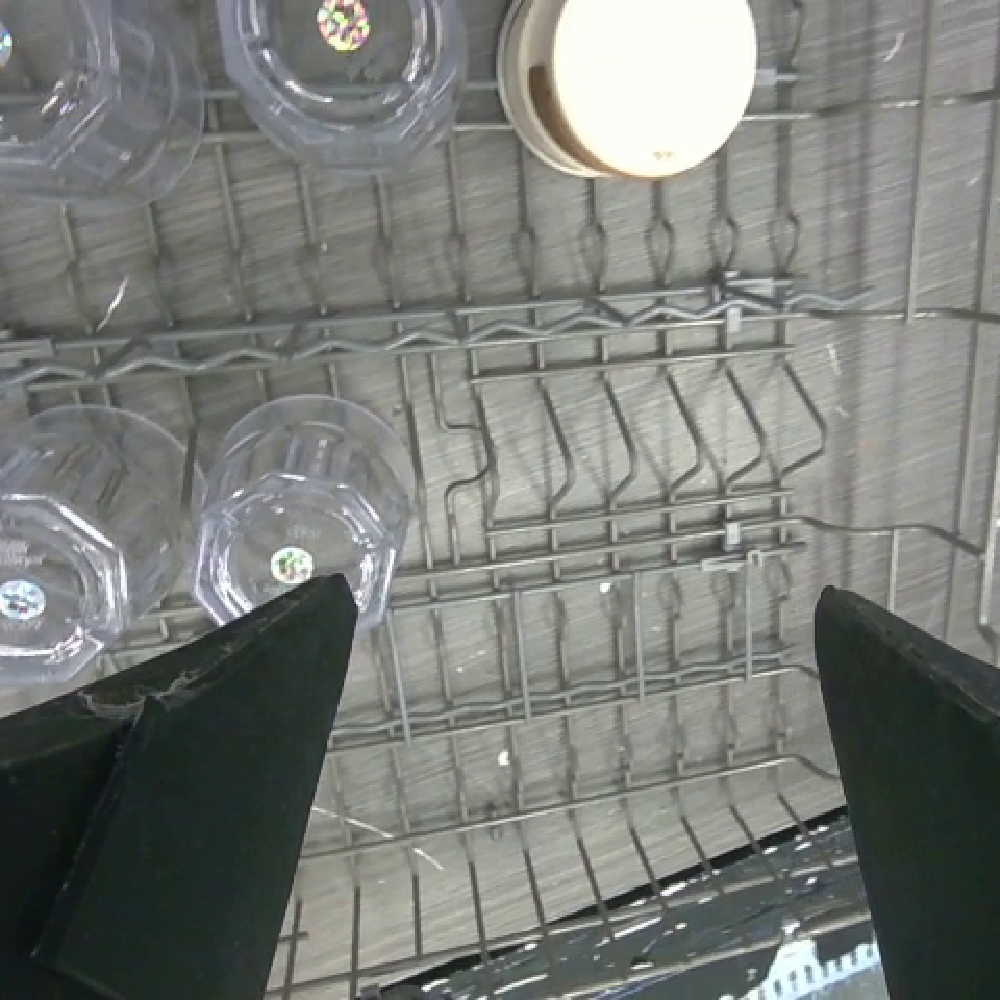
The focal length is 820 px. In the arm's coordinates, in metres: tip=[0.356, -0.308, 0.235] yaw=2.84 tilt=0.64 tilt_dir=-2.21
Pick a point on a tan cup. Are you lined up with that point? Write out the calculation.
Tan cup: at (638, 73)
Spot straight below the gripper: (466, 401)
Offset right in the picture ≈ 0.045 m
Offset up in the picture ≈ 0.114 m
Picture right, in the arm's axes = (cos(yaw), sin(yaw)) = (cos(2.84), sin(2.84)) = (-0.955, 0.297)
Picture up, in the arm's axes = (-sin(yaw), cos(yaw)) = (-0.297, -0.955)
Move = offset right × picture right + offset up × picture up = 0.045 × (-0.955, 0.297) + 0.114 × (-0.297, -0.955) = (-0.077, -0.096) m
Target = tip + move = (0.356, -0.308) + (-0.077, -0.096) = (0.279, -0.404) m
Distance to move = √((-0.077)² + (-0.096)²) = 0.123 m
Lined up (within 0.02 m)? 0.123 ≥ 0.02, so no
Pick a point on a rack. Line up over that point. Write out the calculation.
Rack: at (615, 544)
Spot straight below the gripper: (466, 401)
Offset right in the picture ≈ 0.068 m
Offset up in the picture ≈ -0.070 m
Picture right, in the arm's axes = (cos(yaw), sin(yaw)) = (cos(2.84), sin(2.84)) = (-0.955, 0.297)
Picture up, in the arm's axes = (-sin(yaw), cos(yaw)) = (-0.297, -0.955)
Move = offset right × picture right + offset up × picture up = 0.068 × (-0.955, 0.297) + (-0.070) × (-0.297, -0.955) = (-0.044, 0.087) m
Target = tip + move = (0.356, -0.308) + (-0.044, 0.087) = (0.312, -0.221) m
Distance to move = √((-0.044)² + 0.087²) = 0.097 m
Already lined up (within 0.02 m)? 0.097 ≥ 0.02, so no
